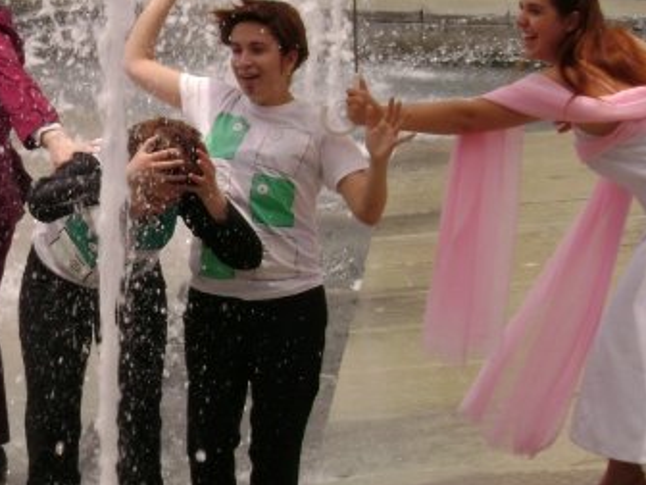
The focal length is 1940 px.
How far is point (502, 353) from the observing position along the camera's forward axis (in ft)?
18.3

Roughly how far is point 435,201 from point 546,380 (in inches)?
176

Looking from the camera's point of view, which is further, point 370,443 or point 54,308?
point 370,443

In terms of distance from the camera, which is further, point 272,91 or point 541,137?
point 541,137

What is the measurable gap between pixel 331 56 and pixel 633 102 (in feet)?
27.3

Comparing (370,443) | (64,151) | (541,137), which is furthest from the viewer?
(541,137)

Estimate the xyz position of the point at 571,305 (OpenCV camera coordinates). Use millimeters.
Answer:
(712, 179, 5561)

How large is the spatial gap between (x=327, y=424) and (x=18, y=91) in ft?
6.10

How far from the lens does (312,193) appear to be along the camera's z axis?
5.16m

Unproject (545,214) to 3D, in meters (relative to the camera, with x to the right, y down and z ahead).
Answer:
(1.06, -0.13, 9.23)

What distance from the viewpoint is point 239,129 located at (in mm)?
5192

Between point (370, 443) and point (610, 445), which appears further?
point (370, 443)

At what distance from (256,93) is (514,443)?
1305 millimetres

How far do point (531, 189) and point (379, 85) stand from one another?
4.42 meters

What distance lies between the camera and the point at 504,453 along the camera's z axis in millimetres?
6130

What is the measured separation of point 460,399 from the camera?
6.72 metres

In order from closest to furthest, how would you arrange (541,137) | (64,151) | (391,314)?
1. (64,151)
2. (391,314)
3. (541,137)

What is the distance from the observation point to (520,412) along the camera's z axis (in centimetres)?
558

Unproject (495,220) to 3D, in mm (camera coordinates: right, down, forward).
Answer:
(490, -63, 5533)

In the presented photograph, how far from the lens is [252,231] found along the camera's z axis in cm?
493

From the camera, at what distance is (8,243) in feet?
18.2

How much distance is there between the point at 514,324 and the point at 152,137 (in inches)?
51.6

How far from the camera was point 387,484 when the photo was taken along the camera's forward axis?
19.4 ft
